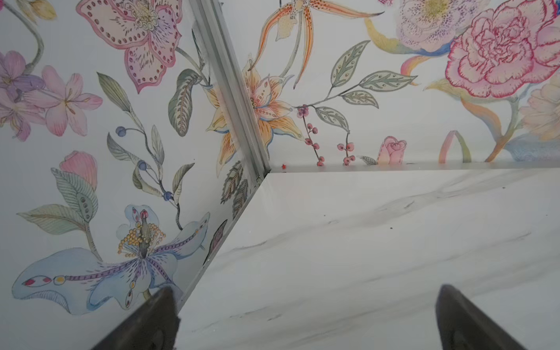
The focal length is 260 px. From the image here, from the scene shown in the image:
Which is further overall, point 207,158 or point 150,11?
point 207,158

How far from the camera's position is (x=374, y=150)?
0.493 metres

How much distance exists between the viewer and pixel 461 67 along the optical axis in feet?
1.214

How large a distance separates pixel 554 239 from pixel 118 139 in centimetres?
51.7

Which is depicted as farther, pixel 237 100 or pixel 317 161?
pixel 317 161

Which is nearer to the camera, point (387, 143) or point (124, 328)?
point (124, 328)

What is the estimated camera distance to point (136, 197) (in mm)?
368

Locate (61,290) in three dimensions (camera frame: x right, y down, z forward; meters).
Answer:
(-0.216, 0.106, 0.300)

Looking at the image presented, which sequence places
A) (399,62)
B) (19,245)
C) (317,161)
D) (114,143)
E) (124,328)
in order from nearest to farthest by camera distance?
(124,328) → (19,245) → (114,143) → (399,62) → (317,161)

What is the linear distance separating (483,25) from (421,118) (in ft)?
0.497

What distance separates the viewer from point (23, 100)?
264 mm

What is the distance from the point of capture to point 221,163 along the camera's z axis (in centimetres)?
51.2

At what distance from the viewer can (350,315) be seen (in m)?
0.281

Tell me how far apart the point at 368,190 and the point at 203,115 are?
0.992ft

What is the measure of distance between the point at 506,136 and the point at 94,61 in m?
0.586

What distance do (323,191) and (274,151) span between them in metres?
0.168

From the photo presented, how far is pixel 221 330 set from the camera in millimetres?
315

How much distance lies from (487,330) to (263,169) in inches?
20.77

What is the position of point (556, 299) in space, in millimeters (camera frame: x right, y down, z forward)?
(257, 108, 230)

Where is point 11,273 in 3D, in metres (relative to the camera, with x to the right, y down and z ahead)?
(-0.233, 0.079, 0.267)

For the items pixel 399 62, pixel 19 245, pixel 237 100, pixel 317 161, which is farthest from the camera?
pixel 317 161

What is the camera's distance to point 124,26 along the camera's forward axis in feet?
1.114

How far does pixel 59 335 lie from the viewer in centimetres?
30.2
